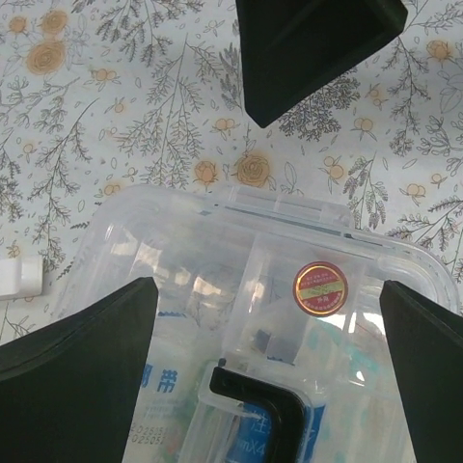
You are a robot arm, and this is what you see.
How far do I shift left or right to line up with the black handle located at [232, 385] (centimetres)?
Answer:
Left: 1.5 cm
